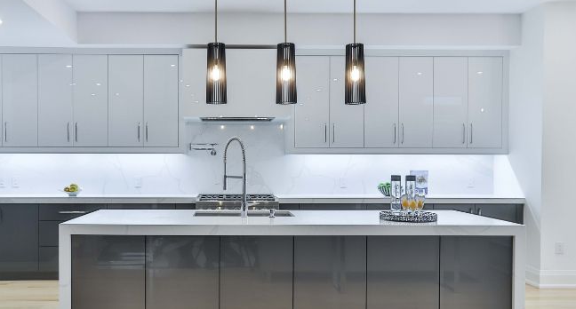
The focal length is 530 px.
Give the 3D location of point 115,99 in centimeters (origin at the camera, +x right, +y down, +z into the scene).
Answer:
(-184, -58, 546)

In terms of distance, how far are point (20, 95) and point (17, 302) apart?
2239 millimetres

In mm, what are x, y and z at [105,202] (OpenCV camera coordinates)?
(-1859, 493, 5194)

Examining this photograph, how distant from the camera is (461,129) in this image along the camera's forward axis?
5855 millimetres

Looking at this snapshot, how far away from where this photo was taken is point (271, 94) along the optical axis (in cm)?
533

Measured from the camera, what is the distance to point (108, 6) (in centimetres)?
499

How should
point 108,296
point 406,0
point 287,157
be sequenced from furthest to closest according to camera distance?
point 287,157 → point 406,0 → point 108,296

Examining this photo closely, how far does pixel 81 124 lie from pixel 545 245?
188 inches

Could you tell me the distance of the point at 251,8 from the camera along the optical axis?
5.22m

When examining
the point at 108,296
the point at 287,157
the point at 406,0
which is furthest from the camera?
the point at 287,157

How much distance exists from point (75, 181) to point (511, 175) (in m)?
4.77

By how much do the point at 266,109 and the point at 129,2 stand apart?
1.67m

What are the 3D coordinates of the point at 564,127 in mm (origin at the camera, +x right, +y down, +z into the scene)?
(2594, -252, 5269)

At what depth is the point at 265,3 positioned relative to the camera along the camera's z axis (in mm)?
5056

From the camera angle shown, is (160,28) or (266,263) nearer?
(266,263)

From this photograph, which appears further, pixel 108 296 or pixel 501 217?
pixel 501 217

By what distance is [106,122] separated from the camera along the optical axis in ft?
17.9

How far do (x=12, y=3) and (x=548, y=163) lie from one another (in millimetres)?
4916

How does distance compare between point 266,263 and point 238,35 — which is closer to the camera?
point 266,263

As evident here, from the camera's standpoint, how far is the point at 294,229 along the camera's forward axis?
2933 millimetres

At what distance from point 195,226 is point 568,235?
4.01m

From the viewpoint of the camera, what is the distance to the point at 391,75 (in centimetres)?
579

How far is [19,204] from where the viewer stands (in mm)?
5015
